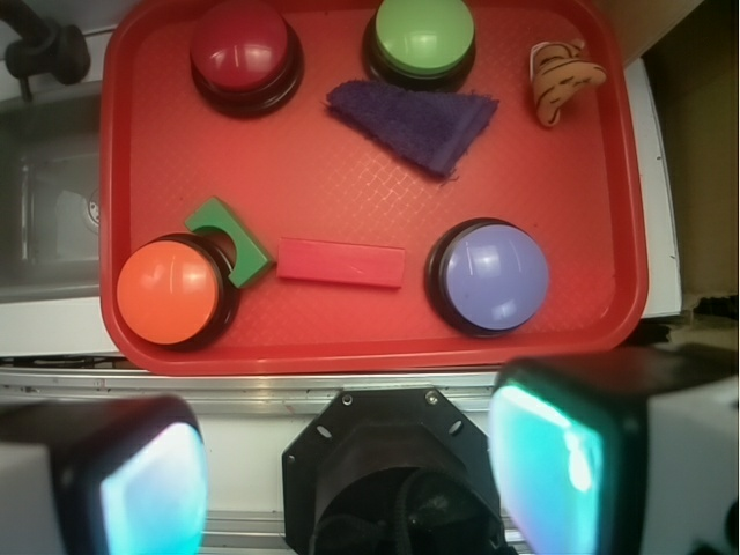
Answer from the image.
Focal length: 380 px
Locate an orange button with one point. (169,293)
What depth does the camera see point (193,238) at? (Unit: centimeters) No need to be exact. 26 cm
